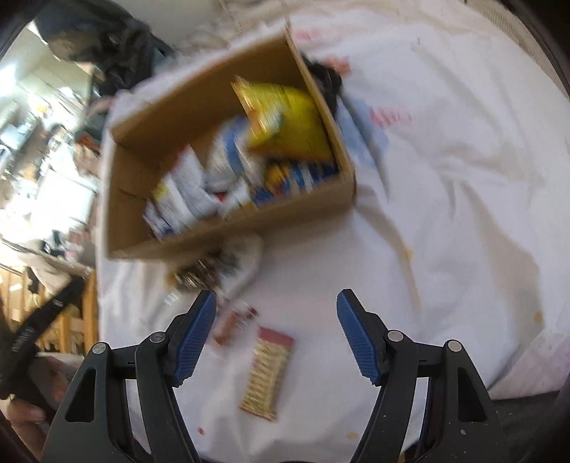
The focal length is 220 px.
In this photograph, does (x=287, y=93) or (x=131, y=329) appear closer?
(x=287, y=93)

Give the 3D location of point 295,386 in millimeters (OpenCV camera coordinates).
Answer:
(17, 135, 165)

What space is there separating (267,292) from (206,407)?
161 mm

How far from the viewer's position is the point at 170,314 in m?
0.253

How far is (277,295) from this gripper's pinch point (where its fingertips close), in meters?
0.080

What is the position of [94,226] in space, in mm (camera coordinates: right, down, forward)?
(-1920, -107, 1725)

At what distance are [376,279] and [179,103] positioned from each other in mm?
294

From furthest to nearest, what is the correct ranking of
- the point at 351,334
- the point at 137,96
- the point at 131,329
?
the point at 137,96
the point at 131,329
the point at 351,334

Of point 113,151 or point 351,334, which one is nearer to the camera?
point 351,334

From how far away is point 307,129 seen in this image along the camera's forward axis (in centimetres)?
16.4

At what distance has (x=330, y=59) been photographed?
0.950 ft

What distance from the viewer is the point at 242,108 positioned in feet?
0.850

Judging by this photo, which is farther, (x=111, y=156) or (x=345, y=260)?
(x=111, y=156)

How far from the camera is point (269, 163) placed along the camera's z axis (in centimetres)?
21.1

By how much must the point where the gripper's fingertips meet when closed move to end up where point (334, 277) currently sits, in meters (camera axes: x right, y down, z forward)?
(0.051, 0.000, 0.061)

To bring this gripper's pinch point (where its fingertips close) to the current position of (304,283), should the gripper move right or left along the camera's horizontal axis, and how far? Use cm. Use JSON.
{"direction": "right", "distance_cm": 2.5}

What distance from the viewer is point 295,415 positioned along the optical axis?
0.494 feet

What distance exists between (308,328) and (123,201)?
0.915 feet

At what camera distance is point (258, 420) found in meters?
0.161

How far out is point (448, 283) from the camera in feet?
0.457

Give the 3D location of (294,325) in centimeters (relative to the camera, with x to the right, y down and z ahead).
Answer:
(1.7, 8.1, 19.0)

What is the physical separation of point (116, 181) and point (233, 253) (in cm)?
19.8

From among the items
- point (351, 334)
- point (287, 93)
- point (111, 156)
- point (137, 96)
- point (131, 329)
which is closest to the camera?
point (351, 334)

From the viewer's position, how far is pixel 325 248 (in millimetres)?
202

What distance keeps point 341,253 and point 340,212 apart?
0.040 m

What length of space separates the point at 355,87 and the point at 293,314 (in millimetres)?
303

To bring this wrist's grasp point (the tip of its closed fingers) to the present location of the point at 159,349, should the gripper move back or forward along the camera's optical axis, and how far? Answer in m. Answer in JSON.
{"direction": "back", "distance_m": 0.064}
